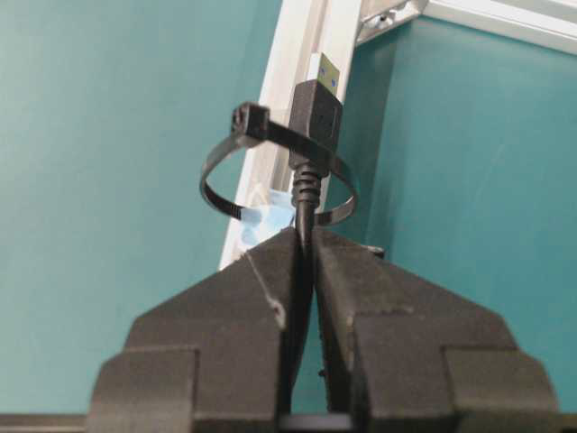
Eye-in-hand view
Looking through the camera, the point at (185,335) is about 77 mm away.
The distance from the point at (43,386) to the point at (530,257) is 183 mm.
The nearer to the camera, of the point at (43,386) and the point at (530,257), is the point at (43,386).
The point at (471,203) appears at a camera distance of 234 mm.
From the viewpoint of this photo, the point at (545,58) is 263 mm away.
The range from the camera to the point at (126,62) is 237 mm.
The depth of the point at (196,64) is 241 mm.
The distance from the point at (196,64) to the point at (126,62) is 28 mm.
